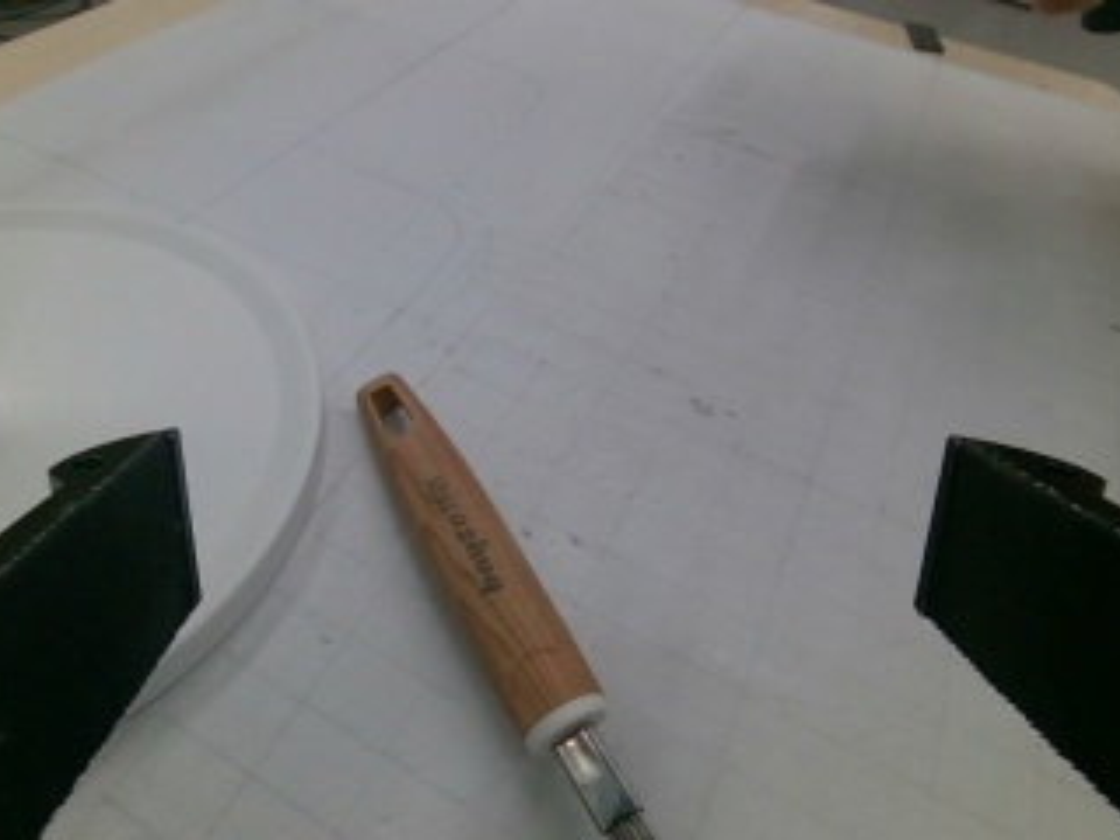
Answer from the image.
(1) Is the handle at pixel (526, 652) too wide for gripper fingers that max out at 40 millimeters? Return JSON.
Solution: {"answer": false}
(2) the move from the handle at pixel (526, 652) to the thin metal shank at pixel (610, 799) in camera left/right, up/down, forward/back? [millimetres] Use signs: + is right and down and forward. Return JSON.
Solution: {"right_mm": 17, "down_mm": 29, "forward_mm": -10}
